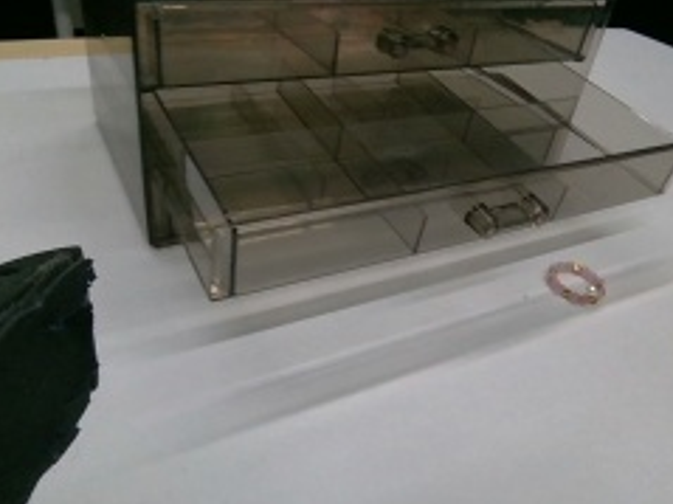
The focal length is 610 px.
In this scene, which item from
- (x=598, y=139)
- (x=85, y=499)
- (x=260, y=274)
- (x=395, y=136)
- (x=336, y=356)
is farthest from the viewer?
(x=598, y=139)

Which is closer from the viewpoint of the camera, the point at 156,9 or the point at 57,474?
the point at 57,474

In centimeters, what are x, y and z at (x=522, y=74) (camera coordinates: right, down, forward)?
(9.3, -8.9, 30.7)

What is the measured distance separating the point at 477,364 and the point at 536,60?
0.538 feet

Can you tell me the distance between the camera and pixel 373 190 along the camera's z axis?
0.966 ft

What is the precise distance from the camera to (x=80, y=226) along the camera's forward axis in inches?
10.84

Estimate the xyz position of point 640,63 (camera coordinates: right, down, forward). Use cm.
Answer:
(28.9, -18.0, 57.7)

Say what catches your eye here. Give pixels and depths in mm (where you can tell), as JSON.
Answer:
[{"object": "box", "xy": [344, 12], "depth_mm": 243}, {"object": "ring", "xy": [573, 280]}]

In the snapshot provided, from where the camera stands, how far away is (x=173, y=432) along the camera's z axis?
0.193 m

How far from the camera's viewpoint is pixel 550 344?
9.59 inches

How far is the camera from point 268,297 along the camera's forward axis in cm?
25.0

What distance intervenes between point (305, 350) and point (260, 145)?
10.8cm

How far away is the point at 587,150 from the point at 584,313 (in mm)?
102

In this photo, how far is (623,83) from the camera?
52.3 cm

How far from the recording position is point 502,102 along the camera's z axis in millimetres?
303

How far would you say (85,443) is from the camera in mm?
187

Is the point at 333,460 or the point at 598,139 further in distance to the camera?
the point at 598,139

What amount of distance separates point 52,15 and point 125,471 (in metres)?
1.607
